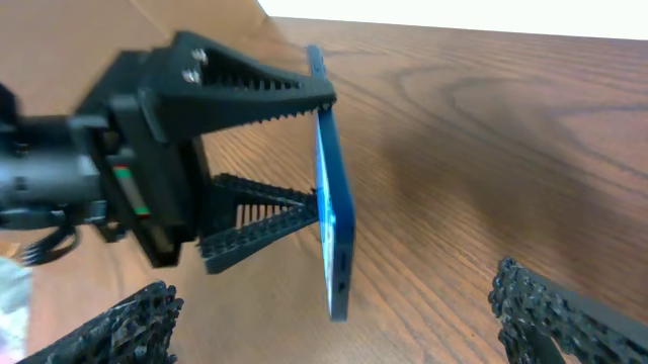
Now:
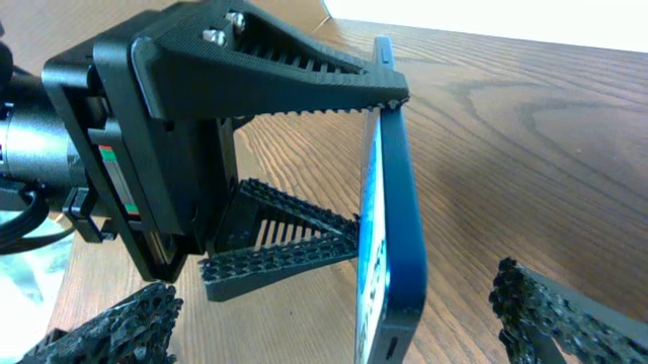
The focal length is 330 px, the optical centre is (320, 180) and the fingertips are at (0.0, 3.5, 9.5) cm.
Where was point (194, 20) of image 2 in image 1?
[174, 66]
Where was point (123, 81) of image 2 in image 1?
[135, 120]
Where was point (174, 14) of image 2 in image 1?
[157, 63]
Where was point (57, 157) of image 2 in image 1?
[76, 180]
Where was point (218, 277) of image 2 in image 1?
[213, 254]
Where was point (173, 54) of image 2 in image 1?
[169, 98]
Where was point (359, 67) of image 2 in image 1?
[298, 81]
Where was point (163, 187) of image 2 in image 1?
[167, 190]
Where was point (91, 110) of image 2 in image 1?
[104, 141]
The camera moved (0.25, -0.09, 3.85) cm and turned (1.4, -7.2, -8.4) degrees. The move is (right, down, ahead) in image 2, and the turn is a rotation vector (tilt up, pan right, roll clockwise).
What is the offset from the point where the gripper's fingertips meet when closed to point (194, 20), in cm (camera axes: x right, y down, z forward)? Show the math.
Match in image 1: (174, 66)
Lens distortion: small
Corrected for the turn = (174, 66) rotated by (-1.4, 7.2, 8.4) degrees = (238, 63)
Parallax in x = 238 - 194 = 44 px
Pixels from centre = 238 - 320 = -82 px
Depth = (focal length × move right - pixels from centre × move ahead) / parallax = (330 × 0.25 - (-82) × 3.85) / 44 = (82.5 - (-315.7)) / 44 = 398.2 / 44 = 9.0 cm
Right of the camera = (x - centre x) × depth / focal length = (194 - 320) × 9.0 / 330 = -3.4 cm
Down from the camera = (y - centre y) × depth / focal length = (20 - 180) × 9.0 / 330 = -4.4 cm
From the fingertips = (right, down, depth) - fingertips = (-3.4, -4.4, 9.0) - (0.0, 3.5, 9.5) = (-3.4, -7.9, -0.5) cm
Between the fingers? no
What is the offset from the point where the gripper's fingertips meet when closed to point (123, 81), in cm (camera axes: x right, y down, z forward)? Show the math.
Match in image 1: (135, 120)
Lens distortion: small
Corrected for the turn = (135, 120) rotated by (-1.4, 7.2, 8.4) degrees = (196, 110)
Parallax in x = 196 - 123 = 73 px
Pixels from centre = 196 - 320 = -124 px
Depth = (focal length × move right - pixels from centre × move ahead) / parallax = (330 × 0.25 - (-124) × 3.85) / 73 = (82.5 - (-477.4)) / 73 = 559.9 / 73 = 7.7 cm
Right of the camera = (x - centre x) × depth / focal length = (123 - 320) × 7.7 / 330 = -4.6 cm
Down from the camera = (y - centre y) × depth / focal length = (81 - 180) × 7.7 / 330 = -2.3 cm
From the fingertips = (right, down, depth) - fingertips = (-4.6, -2.3, 7.7) - (0.0, 3.5, 9.5) = (-4.6, -5.8, -1.8) cm
Between the fingers? no
